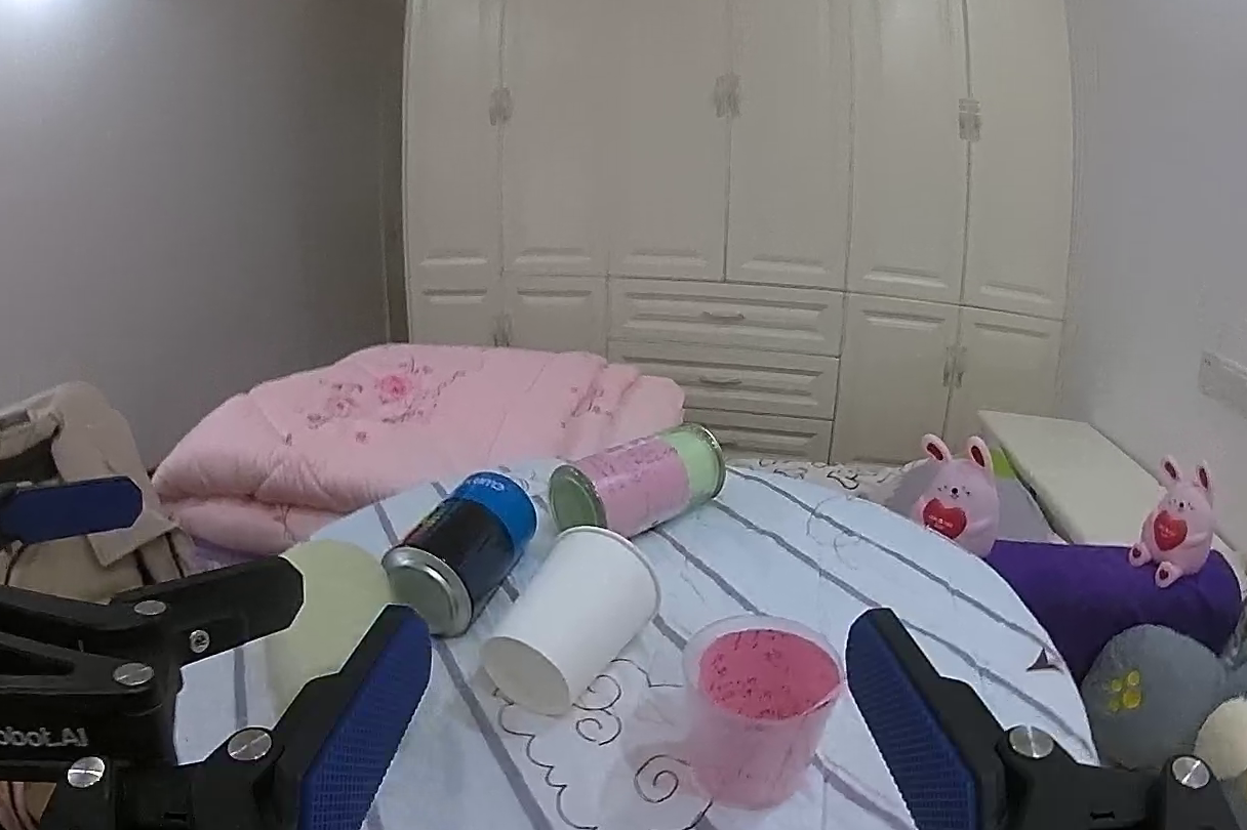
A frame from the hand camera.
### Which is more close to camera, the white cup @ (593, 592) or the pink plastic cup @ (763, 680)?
pink plastic cup

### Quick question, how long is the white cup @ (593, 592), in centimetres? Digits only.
10.4

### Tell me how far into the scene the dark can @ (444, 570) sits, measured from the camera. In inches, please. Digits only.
13.3

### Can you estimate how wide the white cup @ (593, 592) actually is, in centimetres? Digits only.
5.6

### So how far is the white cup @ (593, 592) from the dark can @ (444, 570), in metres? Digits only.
0.089

